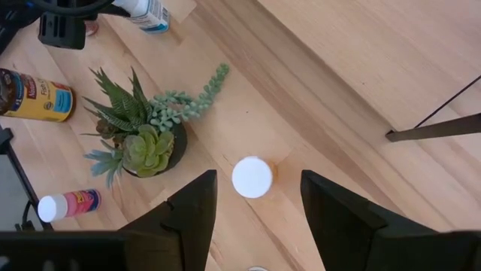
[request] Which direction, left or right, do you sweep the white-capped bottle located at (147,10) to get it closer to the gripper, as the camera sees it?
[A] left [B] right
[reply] B
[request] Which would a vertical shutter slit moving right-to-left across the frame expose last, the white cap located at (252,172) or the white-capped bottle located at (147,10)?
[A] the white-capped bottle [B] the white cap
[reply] A
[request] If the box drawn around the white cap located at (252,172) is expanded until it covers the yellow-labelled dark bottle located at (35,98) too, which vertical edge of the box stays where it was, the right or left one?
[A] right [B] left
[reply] A
